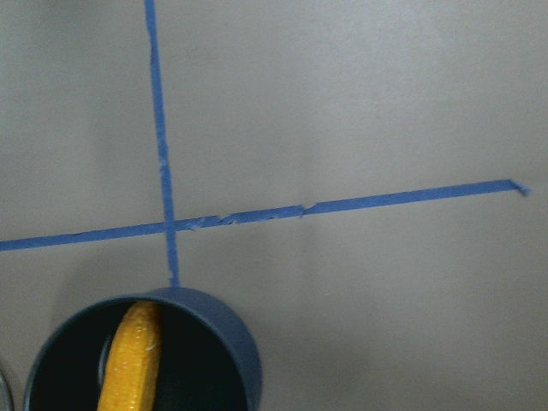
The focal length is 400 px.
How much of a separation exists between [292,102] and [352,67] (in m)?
0.064

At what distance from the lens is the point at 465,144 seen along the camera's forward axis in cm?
35.3

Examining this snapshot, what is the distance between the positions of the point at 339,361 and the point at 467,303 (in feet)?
0.404

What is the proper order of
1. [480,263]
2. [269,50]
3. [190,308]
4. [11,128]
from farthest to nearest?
[11,128] → [269,50] → [480,263] → [190,308]

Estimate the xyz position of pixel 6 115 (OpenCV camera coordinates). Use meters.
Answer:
(-0.279, -0.093, 0.410)

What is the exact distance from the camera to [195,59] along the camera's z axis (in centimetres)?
38.9

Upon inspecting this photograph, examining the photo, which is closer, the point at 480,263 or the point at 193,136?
the point at 480,263

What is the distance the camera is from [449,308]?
0.347 meters

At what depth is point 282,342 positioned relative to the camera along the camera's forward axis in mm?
363

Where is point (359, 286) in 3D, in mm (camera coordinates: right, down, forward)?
(76, 74, 358)

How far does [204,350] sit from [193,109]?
0.755 feet

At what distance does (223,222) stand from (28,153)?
0.710 ft

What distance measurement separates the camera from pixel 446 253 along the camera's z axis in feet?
1.149

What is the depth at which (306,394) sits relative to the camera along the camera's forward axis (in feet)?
1.175

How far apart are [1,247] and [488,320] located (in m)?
0.471

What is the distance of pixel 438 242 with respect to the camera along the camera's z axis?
1.154ft

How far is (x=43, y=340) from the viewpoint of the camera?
0.391 m

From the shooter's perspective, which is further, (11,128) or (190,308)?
(11,128)

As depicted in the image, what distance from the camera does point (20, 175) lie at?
40.4 cm

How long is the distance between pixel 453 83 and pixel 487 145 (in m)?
0.064

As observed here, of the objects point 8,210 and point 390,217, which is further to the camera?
point 8,210

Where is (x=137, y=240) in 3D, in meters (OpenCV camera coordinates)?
(-0.134, 0.035, 0.385)

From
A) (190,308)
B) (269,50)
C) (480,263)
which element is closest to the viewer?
(190,308)
